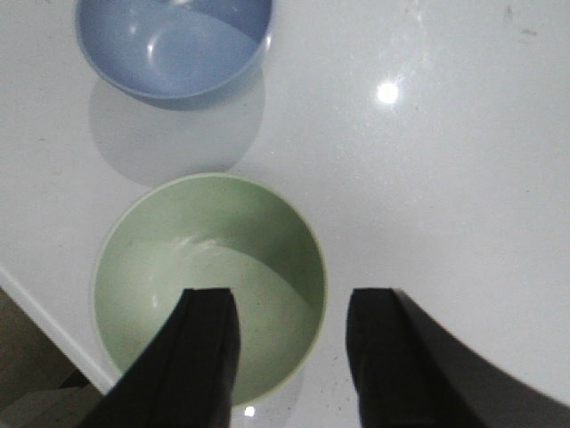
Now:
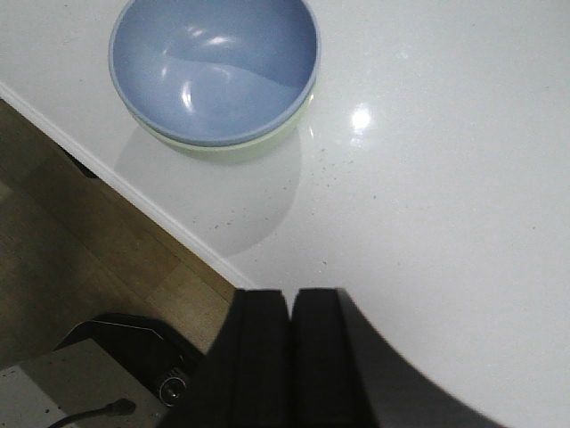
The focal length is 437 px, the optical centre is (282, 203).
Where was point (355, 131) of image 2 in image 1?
hidden
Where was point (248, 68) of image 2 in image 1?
[248, 256]
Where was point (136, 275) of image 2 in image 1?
hidden
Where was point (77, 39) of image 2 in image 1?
[57, 192]
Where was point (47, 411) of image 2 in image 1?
out of view
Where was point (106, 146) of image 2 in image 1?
[86, 339]
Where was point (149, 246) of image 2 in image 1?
hidden
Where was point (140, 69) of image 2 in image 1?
[119, 286]
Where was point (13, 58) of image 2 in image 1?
out of view
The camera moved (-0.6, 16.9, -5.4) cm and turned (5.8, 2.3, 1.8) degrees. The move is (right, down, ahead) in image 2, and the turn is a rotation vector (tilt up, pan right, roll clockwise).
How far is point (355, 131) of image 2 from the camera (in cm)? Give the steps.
Match in image 1: hidden, so can't triangulate
Estimated depth ~ 33.6 cm
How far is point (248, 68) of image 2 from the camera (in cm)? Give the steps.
Match in image 1: (248, 256)
Lens distortion: small
Without the rotation = (248, 256) rotated by (-5.8, -2.3, -1.8) degrees = (232, 303)
Shift in y = 303 - 68 = 235 px
Pixels from centre = 303 - 203 = 100 px
Depth = (focal length * move down - pixels from centre * move ahead) / shift = (437 * 16.9 - 100 * (-5.4)) / 235 = (7385.3 - (-540)) / 235 = 7925.3 / 235 = 33.7 cm
